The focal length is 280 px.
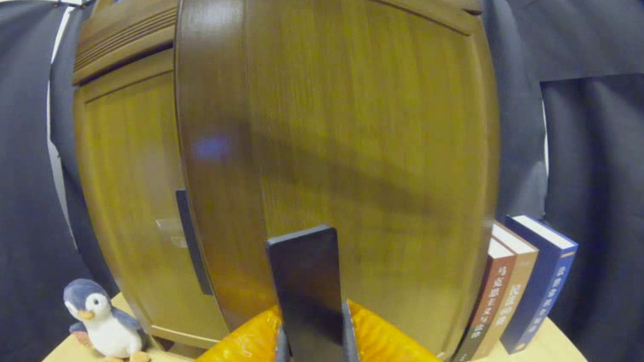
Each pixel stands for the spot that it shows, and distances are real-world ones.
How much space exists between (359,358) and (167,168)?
29.4cm

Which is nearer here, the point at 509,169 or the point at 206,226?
the point at 206,226

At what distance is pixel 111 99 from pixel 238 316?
1.095 ft

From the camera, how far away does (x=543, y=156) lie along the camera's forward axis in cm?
76.9

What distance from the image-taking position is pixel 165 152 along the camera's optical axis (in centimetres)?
27.6

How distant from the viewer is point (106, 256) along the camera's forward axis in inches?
13.08

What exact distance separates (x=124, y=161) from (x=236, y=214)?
258 millimetres

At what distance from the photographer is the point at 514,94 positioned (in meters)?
0.779

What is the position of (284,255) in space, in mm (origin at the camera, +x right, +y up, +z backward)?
(-15, -33, -102)

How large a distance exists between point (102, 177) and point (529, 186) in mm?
1187

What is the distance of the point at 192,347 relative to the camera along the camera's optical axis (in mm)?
459

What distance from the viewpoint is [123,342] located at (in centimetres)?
36.5

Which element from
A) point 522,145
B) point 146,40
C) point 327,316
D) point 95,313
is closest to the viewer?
point 327,316

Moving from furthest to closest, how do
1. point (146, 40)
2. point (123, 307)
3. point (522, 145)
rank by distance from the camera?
point (522, 145) → point (123, 307) → point (146, 40)

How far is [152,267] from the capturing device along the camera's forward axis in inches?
12.95

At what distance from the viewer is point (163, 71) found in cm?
25.3

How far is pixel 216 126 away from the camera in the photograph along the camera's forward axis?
0.405 feet

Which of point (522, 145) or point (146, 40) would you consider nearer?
point (146, 40)

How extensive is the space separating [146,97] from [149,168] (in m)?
0.098

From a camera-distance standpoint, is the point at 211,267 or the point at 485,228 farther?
the point at 485,228

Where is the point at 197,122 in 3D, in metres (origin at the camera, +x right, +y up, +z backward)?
(-0.059, 0.033, -0.118)

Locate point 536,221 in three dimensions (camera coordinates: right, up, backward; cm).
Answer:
(39.9, -7.4, -38.8)

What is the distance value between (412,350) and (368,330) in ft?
0.082
